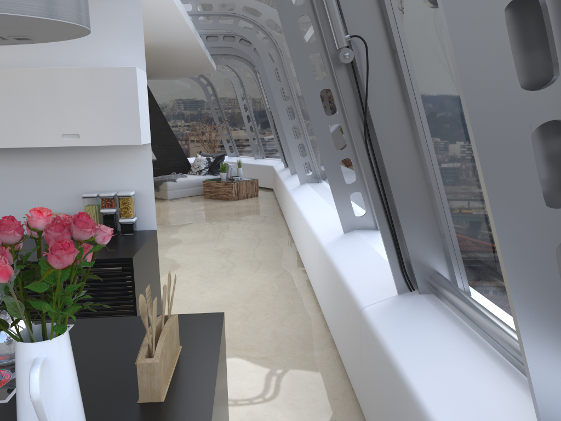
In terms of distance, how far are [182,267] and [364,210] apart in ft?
7.64

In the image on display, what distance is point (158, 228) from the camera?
8.00 meters

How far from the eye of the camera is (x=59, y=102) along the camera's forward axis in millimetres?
3227

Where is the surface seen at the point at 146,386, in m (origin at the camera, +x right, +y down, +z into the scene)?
(-0.38, 0.50, 1.39)

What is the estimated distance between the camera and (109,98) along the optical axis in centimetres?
325

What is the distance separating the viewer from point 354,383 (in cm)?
290

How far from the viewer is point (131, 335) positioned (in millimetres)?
1851

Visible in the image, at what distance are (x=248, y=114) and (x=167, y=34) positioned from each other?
6.22 m

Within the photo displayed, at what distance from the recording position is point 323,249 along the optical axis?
157 inches

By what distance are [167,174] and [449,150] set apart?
11588 mm

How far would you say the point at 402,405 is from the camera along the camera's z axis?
1953 mm

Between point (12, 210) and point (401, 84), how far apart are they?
2.97m

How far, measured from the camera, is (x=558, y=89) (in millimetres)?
1148

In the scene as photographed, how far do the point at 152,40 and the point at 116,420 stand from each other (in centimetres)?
676

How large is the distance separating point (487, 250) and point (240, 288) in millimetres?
3230

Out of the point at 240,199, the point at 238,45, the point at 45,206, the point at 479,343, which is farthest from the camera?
the point at 240,199

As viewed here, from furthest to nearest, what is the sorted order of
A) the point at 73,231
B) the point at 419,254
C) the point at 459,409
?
the point at 419,254
the point at 459,409
the point at 73,231

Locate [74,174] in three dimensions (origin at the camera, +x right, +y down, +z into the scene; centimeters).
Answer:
(-155, -27, 365)

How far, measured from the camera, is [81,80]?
3214 millimetres

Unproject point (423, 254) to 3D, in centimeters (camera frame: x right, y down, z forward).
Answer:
(75, 23, 254)

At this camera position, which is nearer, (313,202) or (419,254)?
(419,254)

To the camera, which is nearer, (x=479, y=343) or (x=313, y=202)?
(x=479, y=343)

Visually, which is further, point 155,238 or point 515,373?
point 155,238
